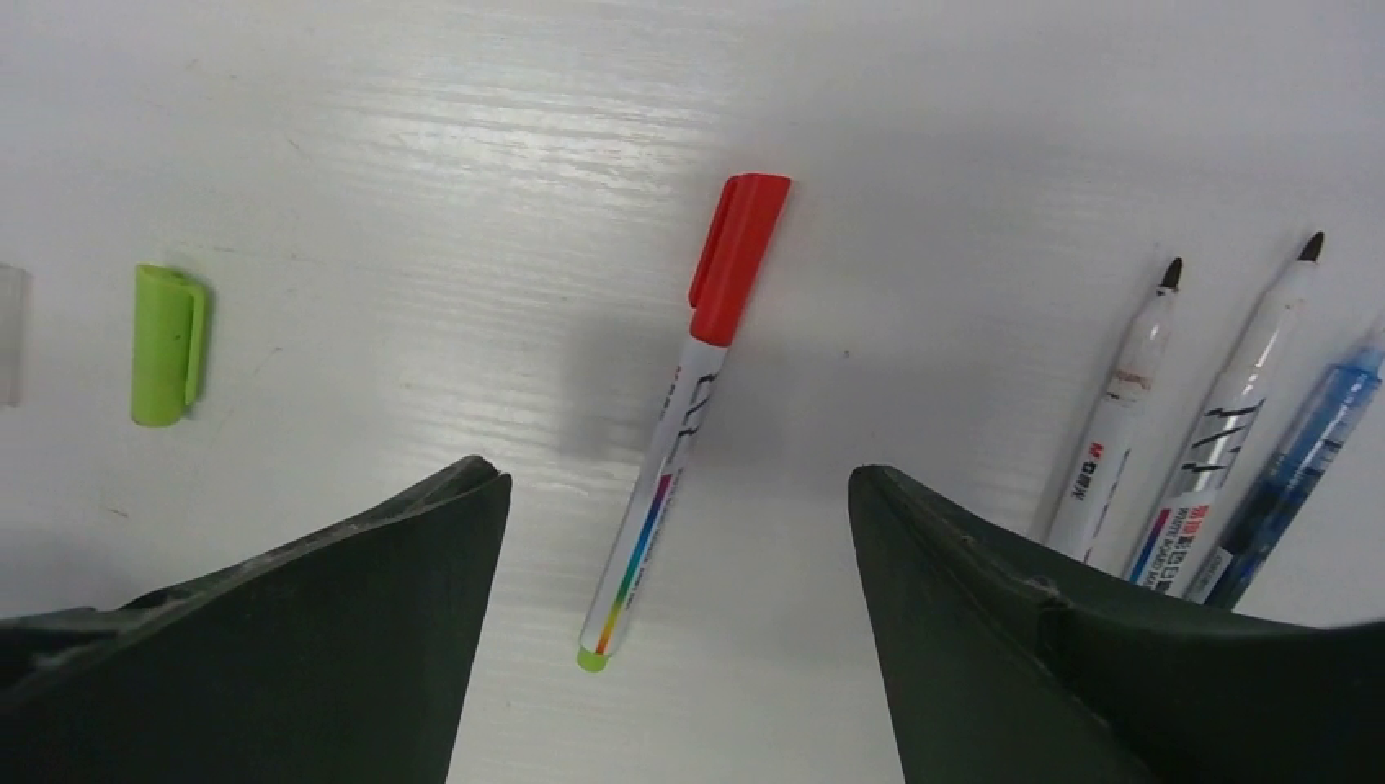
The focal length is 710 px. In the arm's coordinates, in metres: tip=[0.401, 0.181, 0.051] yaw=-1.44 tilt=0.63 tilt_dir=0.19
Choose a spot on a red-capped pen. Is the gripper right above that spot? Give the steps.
Red-capped pen: at (686, 425)
Going straight down, the gripper lands at: (682, 431)
Error right in the image: about 0.001 m
Error up in the image: about 0.002 m
Image right, in the arm's axes = (cos(yaw), sin(yaw)) = (cos(-1.44), sin(-1.44)) = (0.130, -0.991)
Image up, in the arm's axes = (-sin(yaw), cos(yaw)) = (0.991, 0.130)
Move = error right * image right + error up * image up = 0.001 * (0.130, -0.991) + 0.002 * (0.991, 0.130) = (0.002, -0.001) m
Goal = tip + move = (0.401, 0.181) + (0.002, -0.001) = (0.403, 0.180) m
Length of the move = sqrt(0.002^2 + (-0.001)^2) = 0.002 m
Lined up (within 0.02 m)? 0.002 < 0.02, so yes
